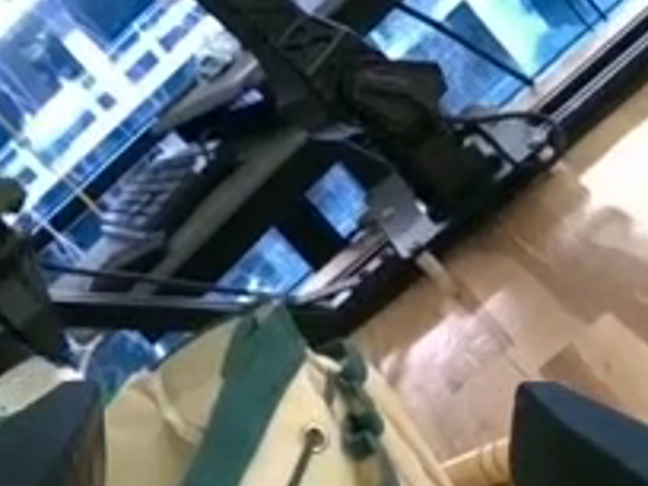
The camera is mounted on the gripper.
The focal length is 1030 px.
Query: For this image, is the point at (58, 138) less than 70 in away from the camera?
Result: nope
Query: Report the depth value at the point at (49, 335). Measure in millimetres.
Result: about 588 mm
